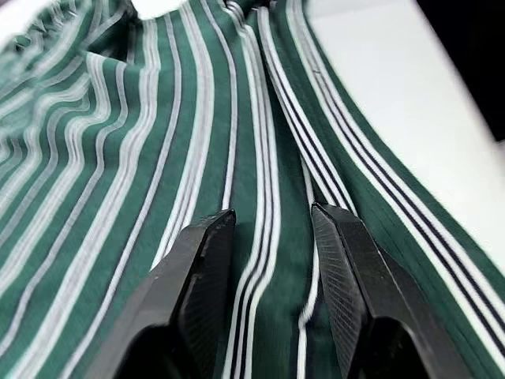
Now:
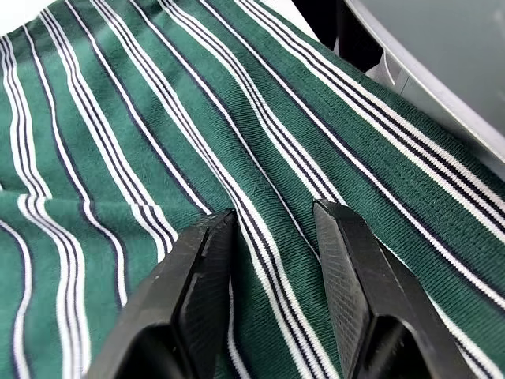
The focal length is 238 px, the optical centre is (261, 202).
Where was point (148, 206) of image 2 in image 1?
moved
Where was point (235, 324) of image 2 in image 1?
moved
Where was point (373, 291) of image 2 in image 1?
on the gripper
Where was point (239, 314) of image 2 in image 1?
moved
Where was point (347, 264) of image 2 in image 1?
on the gripper
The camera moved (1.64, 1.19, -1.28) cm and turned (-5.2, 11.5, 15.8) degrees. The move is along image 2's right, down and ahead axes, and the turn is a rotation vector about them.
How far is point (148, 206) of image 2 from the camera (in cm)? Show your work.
Match in image 1: it moved, so can't triangulate
Depth ≈ 10.4 cm
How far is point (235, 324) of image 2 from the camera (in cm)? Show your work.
Match in image 1: it moved, so can't triangulate
Depth ≈ 8.7 cm
